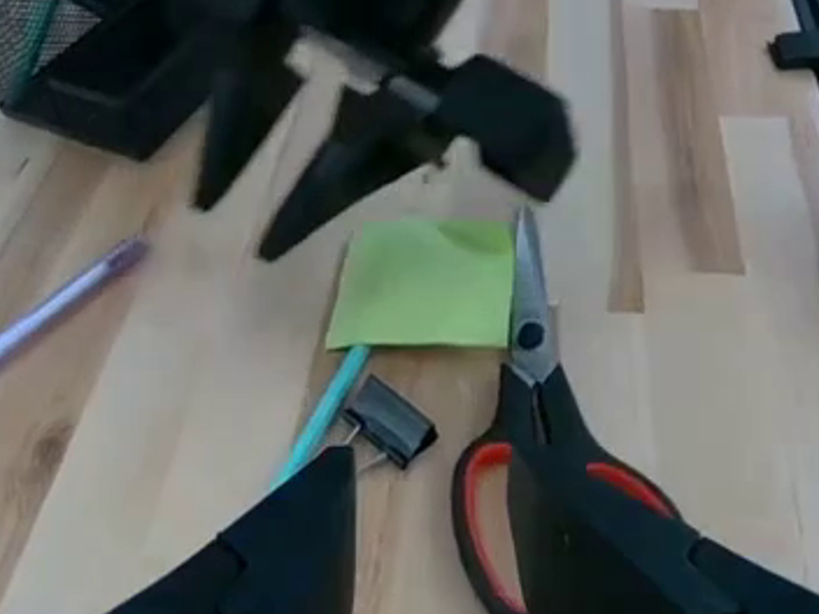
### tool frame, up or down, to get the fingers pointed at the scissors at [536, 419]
down

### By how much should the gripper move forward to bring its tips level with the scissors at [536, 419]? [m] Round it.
0.16 m

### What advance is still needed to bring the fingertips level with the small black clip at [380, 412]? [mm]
164 mm

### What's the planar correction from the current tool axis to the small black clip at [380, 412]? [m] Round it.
0.01 m left, 0.06 m down

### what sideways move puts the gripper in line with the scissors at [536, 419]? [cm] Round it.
5 cm right

